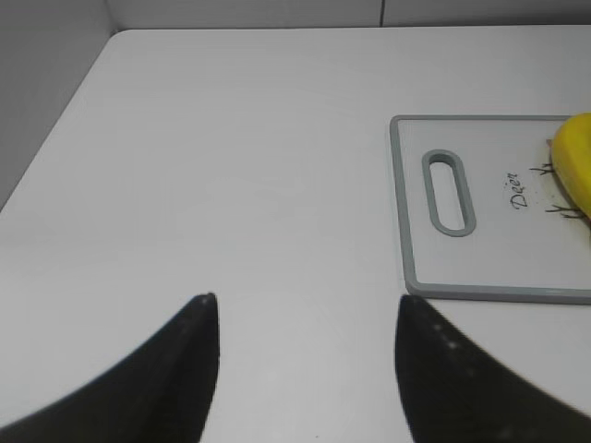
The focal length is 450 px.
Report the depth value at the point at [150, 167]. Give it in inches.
19.0 in

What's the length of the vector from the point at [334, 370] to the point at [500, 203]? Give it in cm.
21.9 cm

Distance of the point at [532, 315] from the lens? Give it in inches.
13.8 in

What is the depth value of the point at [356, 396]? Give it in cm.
32.0 cm

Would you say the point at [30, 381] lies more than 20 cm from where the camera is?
Yes

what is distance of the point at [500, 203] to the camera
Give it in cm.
42.0 cm

